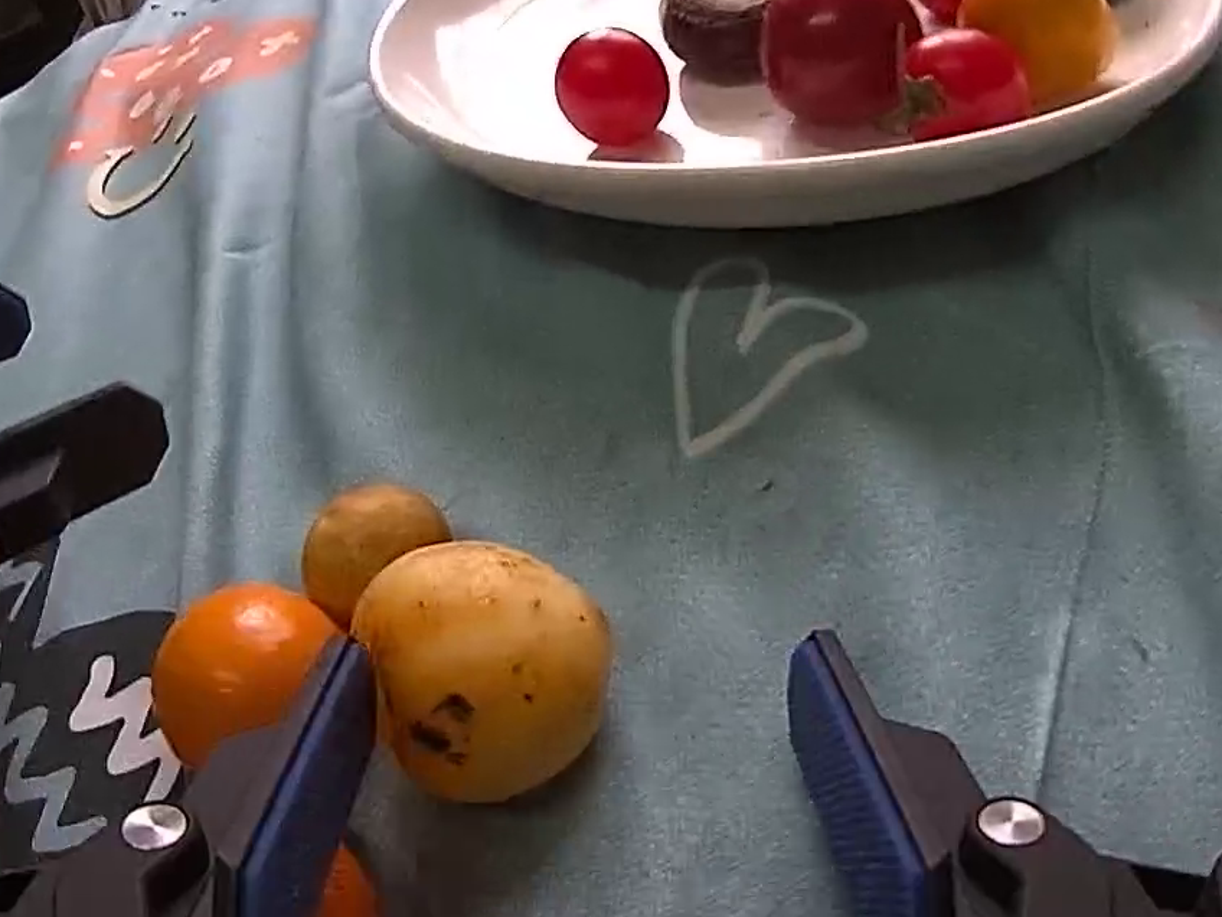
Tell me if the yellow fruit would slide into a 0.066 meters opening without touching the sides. yes
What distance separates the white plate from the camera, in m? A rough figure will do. 0.27 meters or so.
